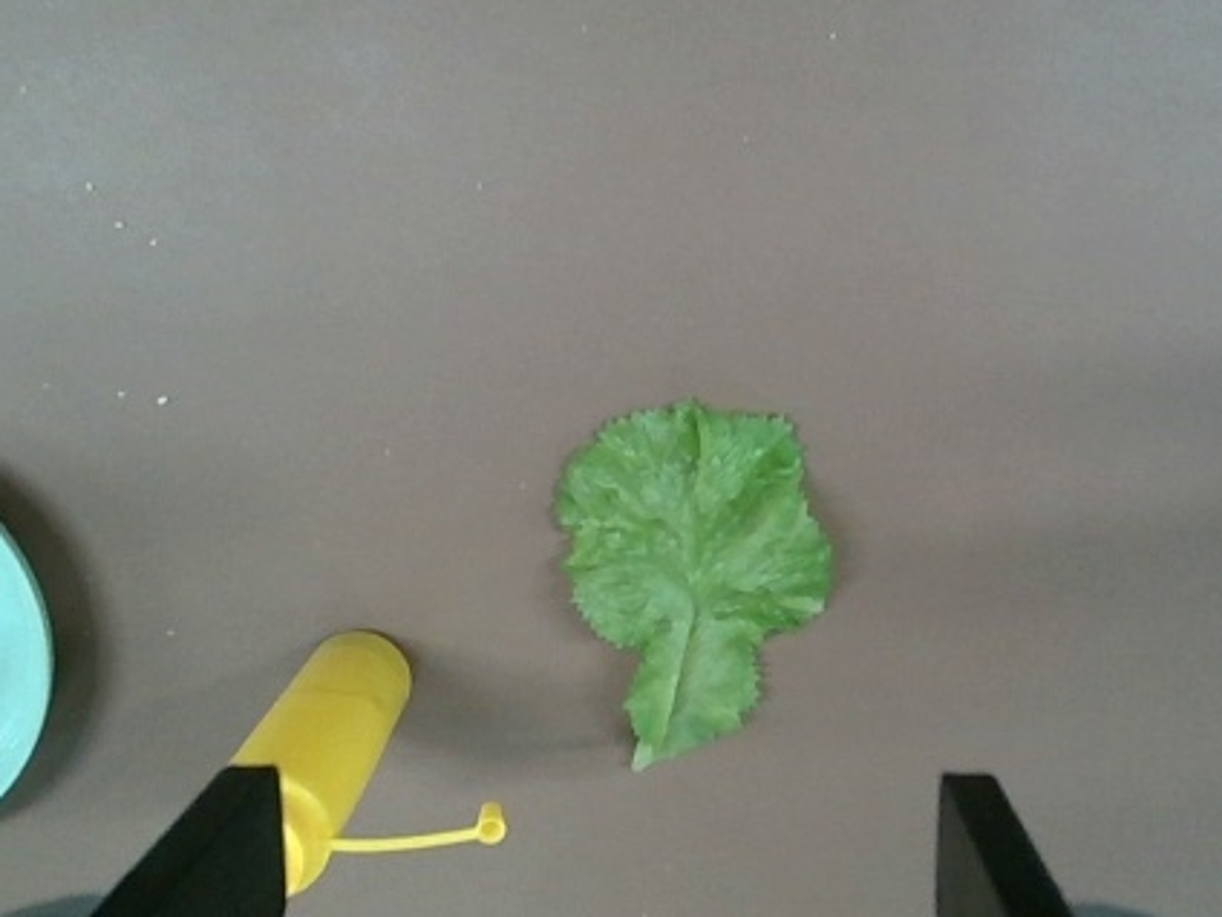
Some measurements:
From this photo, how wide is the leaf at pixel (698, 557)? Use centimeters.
That'd be about 11.0 centimetres.

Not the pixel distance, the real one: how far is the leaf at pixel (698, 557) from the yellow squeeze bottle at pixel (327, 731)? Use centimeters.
Close to 16.8 centimetres.

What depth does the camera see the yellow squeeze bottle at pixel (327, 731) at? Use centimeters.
The depth is 42.0 centimetres.

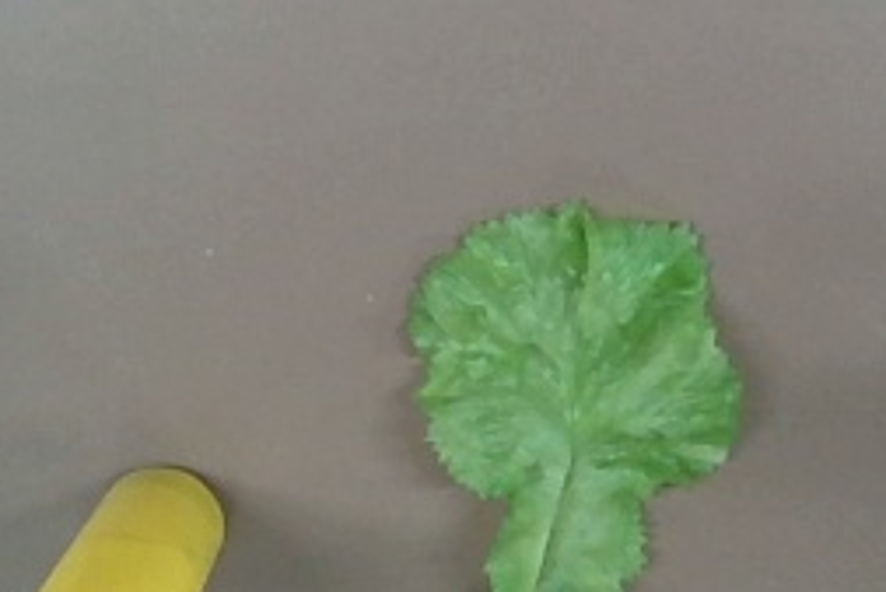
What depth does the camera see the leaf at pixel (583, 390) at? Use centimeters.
The depth is 49.7 centimetres.

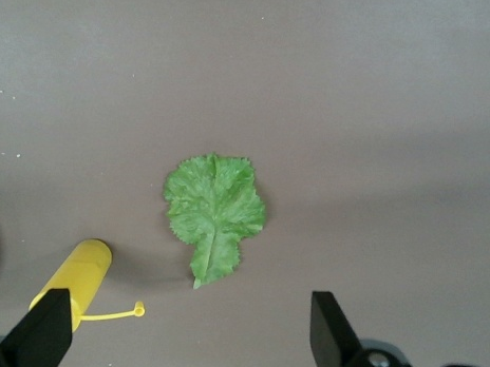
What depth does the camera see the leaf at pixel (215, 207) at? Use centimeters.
The depth is 49.1 centimetres.

